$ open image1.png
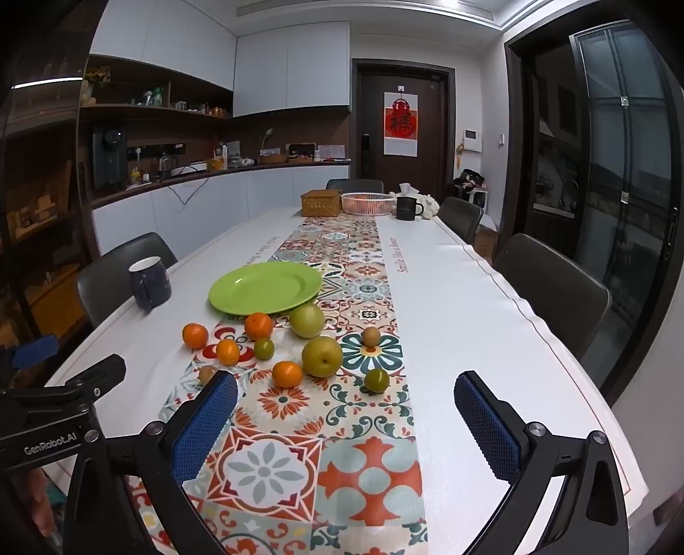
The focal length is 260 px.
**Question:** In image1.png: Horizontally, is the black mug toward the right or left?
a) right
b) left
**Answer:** b

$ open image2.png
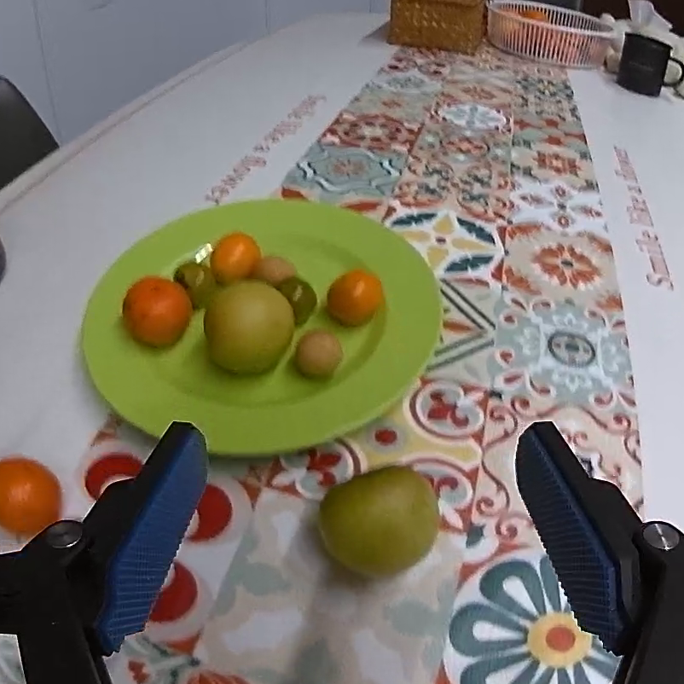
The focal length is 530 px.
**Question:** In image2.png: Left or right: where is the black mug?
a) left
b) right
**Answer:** b

